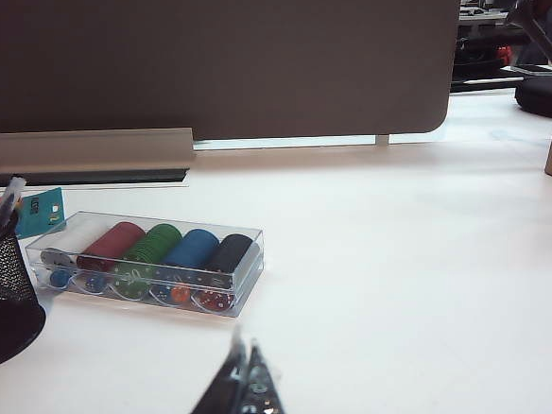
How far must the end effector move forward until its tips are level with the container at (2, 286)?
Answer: 16.7 cm or so.
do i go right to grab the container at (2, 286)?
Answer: No
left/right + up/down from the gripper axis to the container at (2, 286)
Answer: The gripper should go 20.5 cm to the left and 15.0 cm down.
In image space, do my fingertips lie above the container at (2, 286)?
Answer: No.
